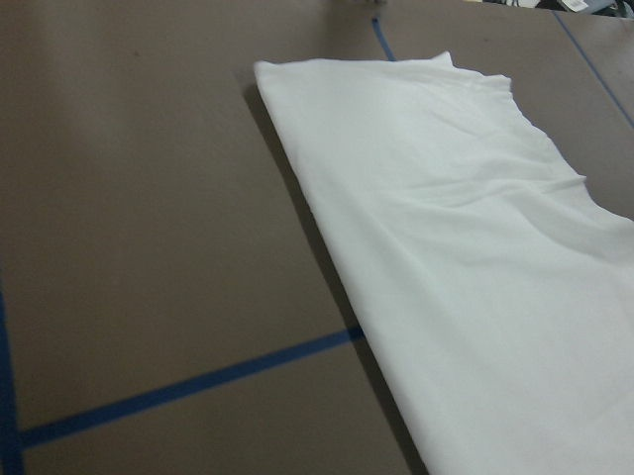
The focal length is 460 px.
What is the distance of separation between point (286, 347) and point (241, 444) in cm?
6.8

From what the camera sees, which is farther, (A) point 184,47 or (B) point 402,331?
(A) point 184,47

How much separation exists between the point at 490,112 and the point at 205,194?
37.2 cm

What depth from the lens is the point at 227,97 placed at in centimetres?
40.3

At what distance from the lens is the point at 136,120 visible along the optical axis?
1.169ft

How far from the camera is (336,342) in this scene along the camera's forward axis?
0.333 metres

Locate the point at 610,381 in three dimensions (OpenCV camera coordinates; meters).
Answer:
(0.267, 0.129, 0.417)

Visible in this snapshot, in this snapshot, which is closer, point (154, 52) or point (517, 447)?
point (517, 447)

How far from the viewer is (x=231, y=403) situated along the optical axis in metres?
0.287

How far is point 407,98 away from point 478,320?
25.1 cm

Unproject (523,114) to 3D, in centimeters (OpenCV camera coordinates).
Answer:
(25.8, -15.8, 57.6)

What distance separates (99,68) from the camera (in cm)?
36.5

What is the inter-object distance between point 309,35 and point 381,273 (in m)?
0.278

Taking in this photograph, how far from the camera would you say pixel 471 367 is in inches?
14.40

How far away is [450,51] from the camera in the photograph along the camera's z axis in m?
0.575

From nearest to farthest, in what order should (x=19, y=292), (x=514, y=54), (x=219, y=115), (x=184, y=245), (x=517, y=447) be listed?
(x=19, y=292), (x=184, y=245), (x=517, y=447), (x=219, y=115), (x=514, y=54)

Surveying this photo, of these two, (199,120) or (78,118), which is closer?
(78,118)

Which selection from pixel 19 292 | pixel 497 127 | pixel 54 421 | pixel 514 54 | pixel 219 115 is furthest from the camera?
pixel 514 54

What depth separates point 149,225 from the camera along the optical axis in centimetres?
32.1

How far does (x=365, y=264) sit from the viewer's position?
1.198 feet

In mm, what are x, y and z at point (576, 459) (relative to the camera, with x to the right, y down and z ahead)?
(205, 175, 364)

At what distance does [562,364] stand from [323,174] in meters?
0.267
